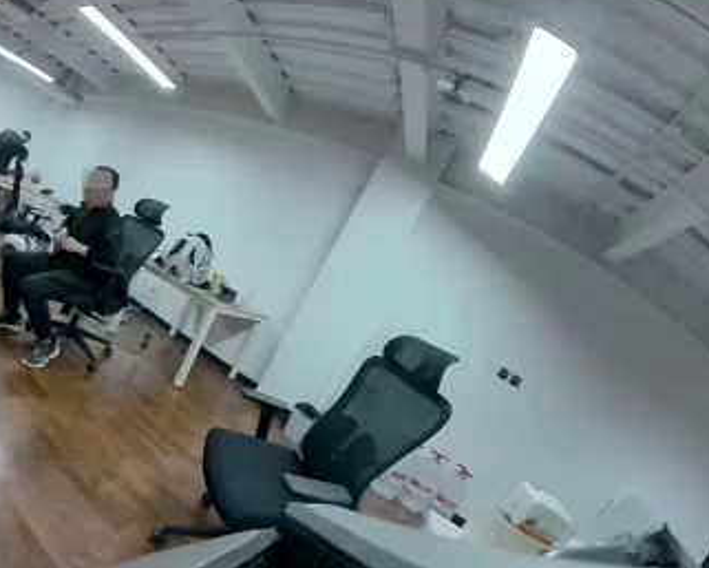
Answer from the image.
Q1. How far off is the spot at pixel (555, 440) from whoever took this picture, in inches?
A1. Around 105.8 in.

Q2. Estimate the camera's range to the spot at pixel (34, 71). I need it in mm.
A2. Its depth is about 3262 mm.

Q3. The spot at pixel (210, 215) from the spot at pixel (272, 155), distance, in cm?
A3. 89.2 cm

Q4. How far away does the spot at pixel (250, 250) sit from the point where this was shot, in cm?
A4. 323.2 cm, roughly.

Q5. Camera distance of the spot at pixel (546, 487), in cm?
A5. About 258.8 cm from the camera.

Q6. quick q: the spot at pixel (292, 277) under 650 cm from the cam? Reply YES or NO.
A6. YES

